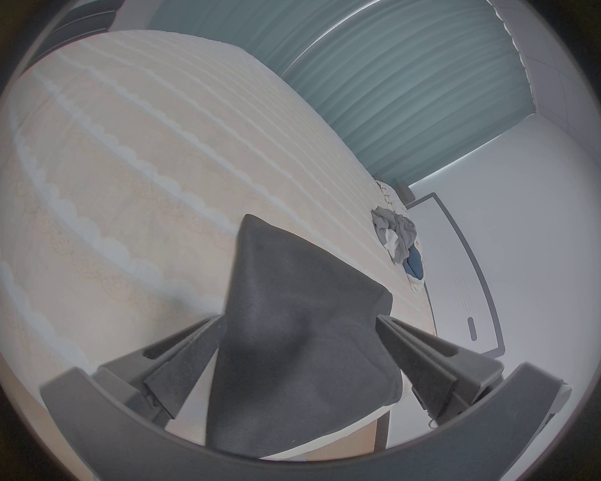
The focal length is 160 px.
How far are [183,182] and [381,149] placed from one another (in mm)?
1743

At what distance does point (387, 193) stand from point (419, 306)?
93.4cm

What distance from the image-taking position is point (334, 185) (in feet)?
1.412

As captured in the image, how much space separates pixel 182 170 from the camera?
136 mm

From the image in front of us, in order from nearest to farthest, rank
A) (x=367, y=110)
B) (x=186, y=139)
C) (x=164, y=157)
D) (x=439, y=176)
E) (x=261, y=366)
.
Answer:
(x=261, y=366), (x=164, y=157), (x=186, y=139), (x=367, y=110), (x=439, y=176)

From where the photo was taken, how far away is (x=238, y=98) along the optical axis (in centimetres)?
27.3

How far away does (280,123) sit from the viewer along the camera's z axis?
1.179 feet

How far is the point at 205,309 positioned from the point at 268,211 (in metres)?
0.134

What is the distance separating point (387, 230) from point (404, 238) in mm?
74

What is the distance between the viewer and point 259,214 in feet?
0.626

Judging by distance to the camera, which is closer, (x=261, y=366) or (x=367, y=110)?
(x=261, y=366)

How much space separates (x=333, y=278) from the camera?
204mm

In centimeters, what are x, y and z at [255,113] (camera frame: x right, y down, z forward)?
(-9.5, -27.6, 29.1)

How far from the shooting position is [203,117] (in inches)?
7.09

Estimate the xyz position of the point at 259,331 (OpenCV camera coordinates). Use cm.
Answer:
(-3.1, 7.1, 11.7)

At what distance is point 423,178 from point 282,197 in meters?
1.979

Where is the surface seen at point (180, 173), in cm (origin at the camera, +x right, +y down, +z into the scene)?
(-12.0, -6.8, 13.4)

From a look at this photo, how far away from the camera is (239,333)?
0.355 ft

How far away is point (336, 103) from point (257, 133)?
132.2cm

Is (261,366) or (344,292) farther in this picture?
(344,292)

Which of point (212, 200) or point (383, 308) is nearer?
point (212, 200)

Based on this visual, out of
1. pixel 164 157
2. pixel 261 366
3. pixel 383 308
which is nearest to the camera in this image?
pixel 261 366

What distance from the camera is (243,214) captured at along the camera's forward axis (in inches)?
6.81
